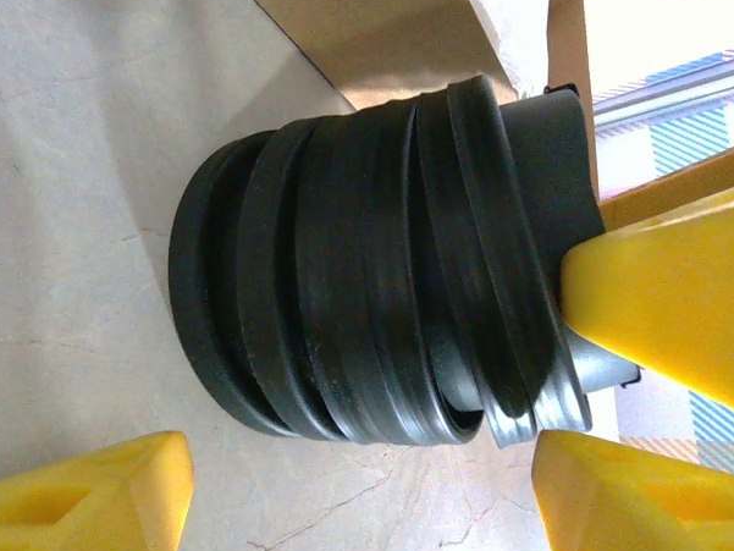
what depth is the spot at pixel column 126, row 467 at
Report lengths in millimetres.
That's 74 millimetres.

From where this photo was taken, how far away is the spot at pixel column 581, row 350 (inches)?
It's 3.6 inches away.

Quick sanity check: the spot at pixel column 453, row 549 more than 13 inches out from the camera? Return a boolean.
false

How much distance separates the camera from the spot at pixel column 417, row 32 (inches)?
I'd estimate 5.8 inches.

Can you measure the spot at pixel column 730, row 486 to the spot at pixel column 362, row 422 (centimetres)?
Around 6.2 centimetres.

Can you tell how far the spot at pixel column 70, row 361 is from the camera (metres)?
The camera is 0.089 metres from the spot at pixel column 70, row 361.

